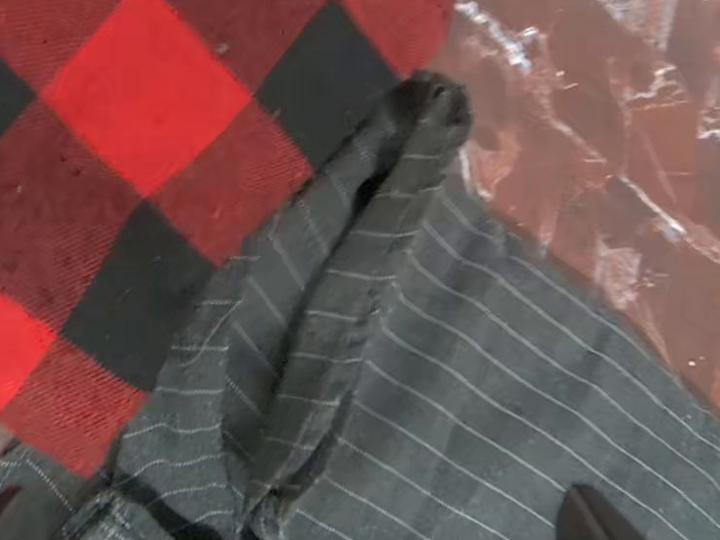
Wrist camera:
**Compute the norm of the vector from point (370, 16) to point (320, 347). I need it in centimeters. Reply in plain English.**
The actual distance between point (370, 16) and point (320, 347) is close to 9.1 cm.

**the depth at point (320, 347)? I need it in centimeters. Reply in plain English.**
The scene depth at point (320, 347) is 19.8 cm.

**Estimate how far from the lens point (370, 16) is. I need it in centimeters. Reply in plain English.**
In this image, the depth of point (370, 16) is roughly 18.4 cm.

